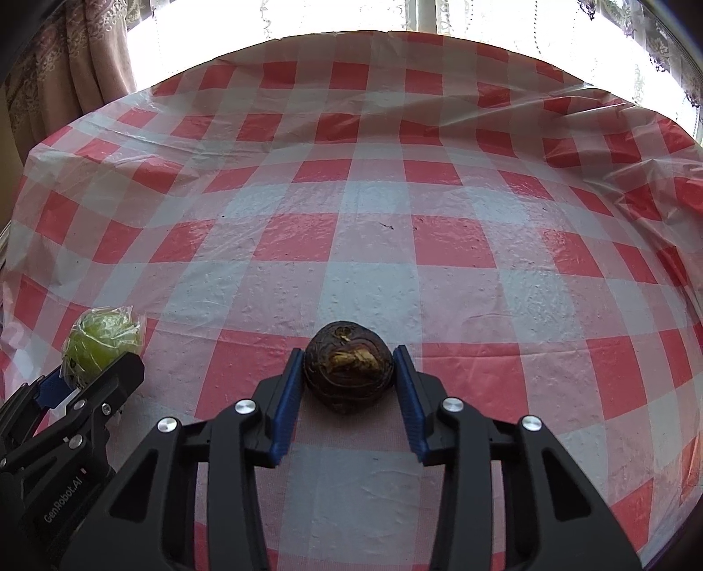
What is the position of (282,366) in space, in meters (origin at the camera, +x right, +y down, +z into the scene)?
(-0.035, 0.040, 0.132)

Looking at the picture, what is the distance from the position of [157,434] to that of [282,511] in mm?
67

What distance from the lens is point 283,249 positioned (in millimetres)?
190

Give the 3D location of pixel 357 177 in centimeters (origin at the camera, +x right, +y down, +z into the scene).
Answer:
(0.8, -11.1, 25.3)

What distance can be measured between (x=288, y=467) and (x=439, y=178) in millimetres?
268

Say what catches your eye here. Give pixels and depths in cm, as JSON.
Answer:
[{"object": "brown fruit", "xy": [349, 371], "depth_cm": 10.5}]

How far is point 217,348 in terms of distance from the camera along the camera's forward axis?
14.1 cm

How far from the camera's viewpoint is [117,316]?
0.109 metres

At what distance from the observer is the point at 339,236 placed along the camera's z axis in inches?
7.65

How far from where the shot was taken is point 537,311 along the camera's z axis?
141mm

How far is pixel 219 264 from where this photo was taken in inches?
7.31

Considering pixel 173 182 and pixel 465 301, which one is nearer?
pixel 465 301

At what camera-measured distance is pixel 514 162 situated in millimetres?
283

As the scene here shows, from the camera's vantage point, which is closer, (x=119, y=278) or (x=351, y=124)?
(x=119, y=278)

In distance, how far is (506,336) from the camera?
133mm

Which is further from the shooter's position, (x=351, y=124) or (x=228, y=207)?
(x=351, y=124)

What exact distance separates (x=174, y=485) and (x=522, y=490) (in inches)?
3.59

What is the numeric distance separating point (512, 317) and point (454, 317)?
3.8 centimetres
